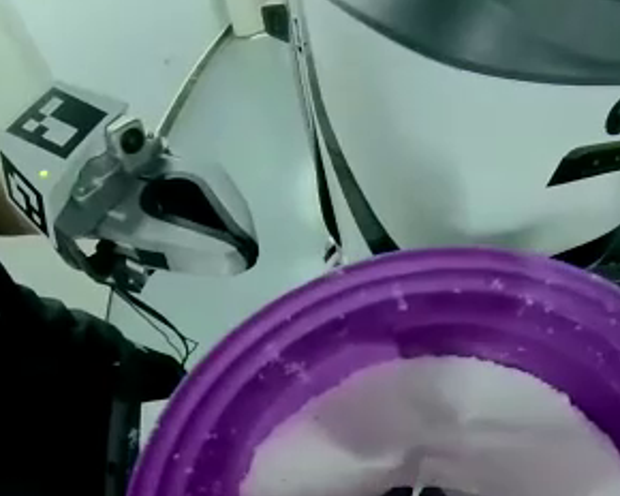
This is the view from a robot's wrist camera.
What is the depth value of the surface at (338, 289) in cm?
10.4

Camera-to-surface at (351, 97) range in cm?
38.2

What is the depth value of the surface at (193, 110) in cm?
265.4

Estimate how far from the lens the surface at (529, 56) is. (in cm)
21.9

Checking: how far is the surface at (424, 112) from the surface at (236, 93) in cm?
270.6

